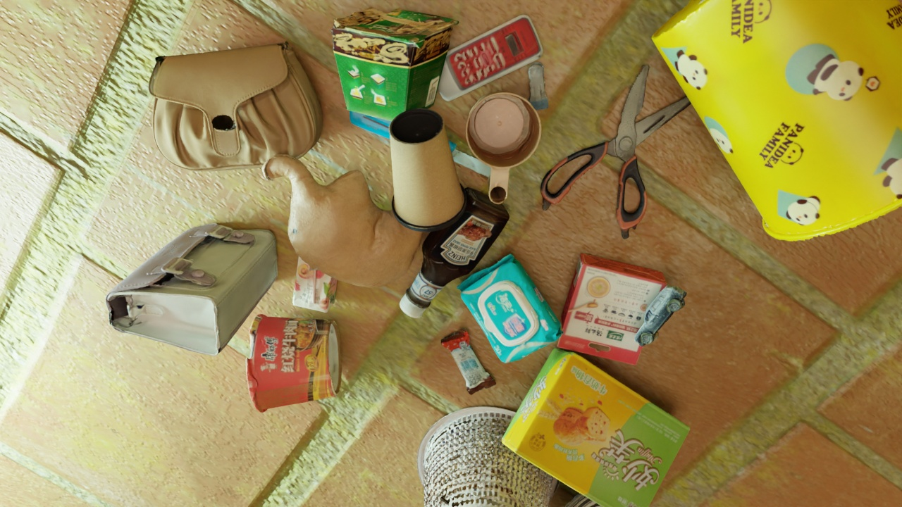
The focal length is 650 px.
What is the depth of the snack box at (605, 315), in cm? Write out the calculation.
Edge pixels: (622, 262), (600, 356)
Real span across the line of sight ≈ 13.1 cm
Span in pixels = sqrt((622 - 600)^2 + (356 - 262)^2) = 97 px
Distance = focal length * real span / span in pixels = 650 * 13.1 / 97 = 87.8 cm
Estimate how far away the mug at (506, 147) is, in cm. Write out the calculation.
Edge pixels: (501, 92), (501, 204)
Real span across the line of sight ≈ 13.3 cm
Span in pixels = 204 - 92 = 112 px
Distance = focal length * real span / span in pixels = 650 * 13.3 / 112 = 77.2 cm
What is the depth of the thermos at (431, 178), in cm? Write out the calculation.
Edge pixels: (423, 109), (428, 232)
Real span across the line of sight ≈ 14.4 cm
Span in pixels = sqrt((428 - 423)^2 + (232 - 109)^2) = 123 px
Distance = focal length * real span / span in pixels = 650 * 14.4 / 123 = 76.1 cm
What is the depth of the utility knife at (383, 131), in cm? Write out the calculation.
Edge pixels: (349, 114), (488, 166)
Real span across the line of sight ≈ 19.0 cm
Span in pixels = sqrt((488 - 349)^2 + (166 - 114)^2) = 148 px
Distance = focal length * real span / span in pixels = 650 * 19.0 / 148 = 83.4 cm
